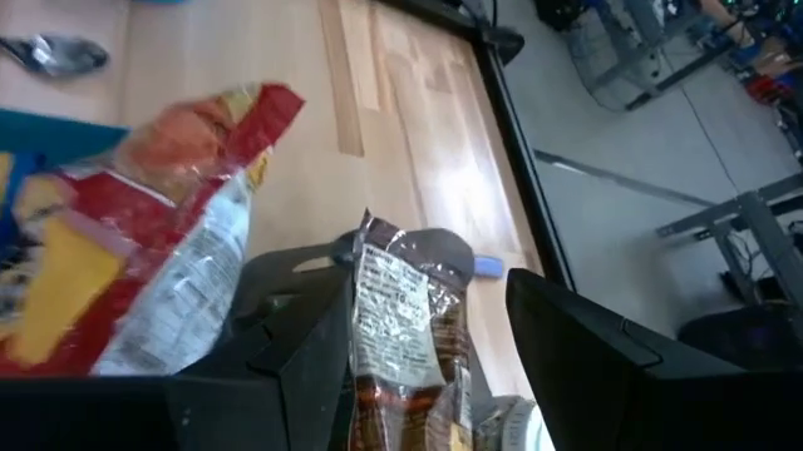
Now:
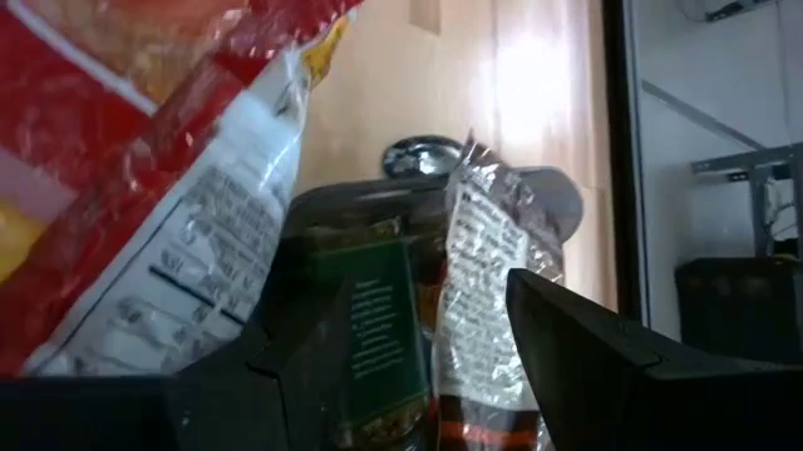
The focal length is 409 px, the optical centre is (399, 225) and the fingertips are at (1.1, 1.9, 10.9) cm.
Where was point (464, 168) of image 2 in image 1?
[365, 233]
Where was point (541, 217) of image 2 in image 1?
[439, 265]
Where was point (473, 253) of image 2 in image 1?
[379, 288]
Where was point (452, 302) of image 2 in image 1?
[364, 319]
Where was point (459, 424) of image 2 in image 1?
[372, 391]
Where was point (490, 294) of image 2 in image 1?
[397, 314]
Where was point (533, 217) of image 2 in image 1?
[431, 264]
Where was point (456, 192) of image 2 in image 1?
[361, 249]
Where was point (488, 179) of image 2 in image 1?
[387, 239]
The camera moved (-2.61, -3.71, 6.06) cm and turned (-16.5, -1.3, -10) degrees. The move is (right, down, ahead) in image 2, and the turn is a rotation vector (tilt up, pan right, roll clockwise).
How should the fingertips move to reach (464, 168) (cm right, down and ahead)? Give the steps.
Match in image 1: (365, 233)
Lens distortion: small
Corrected for the turn = (365, 233) rotated by (16.5, 1.3, 10) degrees = (383, 108)
Parallax in x = 383 - 464 = -81 px
Pixels from centre = 383 - 399 = -16 px
Depth = (focal length · move right - pixels from centre · move ahead) / parallax = (409 · (-2.61) - (-16) · 6.06) / (-81) = (-1067.49 - (-96.96)) / (-81) = -970.53 / (-81) = 12.0 cm
Right of the camera = (x - centre x) · depth / focal length = (464 - 399) · 12.0 / 409 = 1.9 cm
Down from the camera = (y - centre y) · depth / focal length = (168 - 225) · 12.0 / 409 = -1.7 cm
Offset = (right, down, depth) - fingertips = (1.9, -1.7, 12.0) - (1.1, 1.9, 10.9) = (0.8, -3.6, 1.1) cm
Between the fingers? no
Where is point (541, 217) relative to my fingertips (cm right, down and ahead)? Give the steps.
Match in image 1: (439, 265)
Lens distortion: small
Corrected for the turn = (439, 265) rotated by (16.5, 1.3, 10) degrees = (452, 154)
Parallax in x = 452 - 541 = -89 px
Pixels from centre = 452 - 399 = 53 px
Depth = (focal length · move right - pixels from centre · move ahead) / parallax = (409 · (-2.61) - 53 · 6.06) / (-89) = (-1067.49 - 321.18) / (-89) = -1388.67 / (-89) = 15.6 cm
Right of the camera = (x - centre x) · depth / focal length = (541 - 399) · 15.6 / 409 = 5.4 cm
Down from the camera = (y - centre y) · depth / focal length = (217 - 225) · 15.6 / 409 = -0.3 cm
Offset = (right, down, depth) - fingertips = (5.4, -0.3, 15.6) - (1.1, 1.9, 10.9) = (4.3, -2.2, 4.7) cm
Between the fingers? no
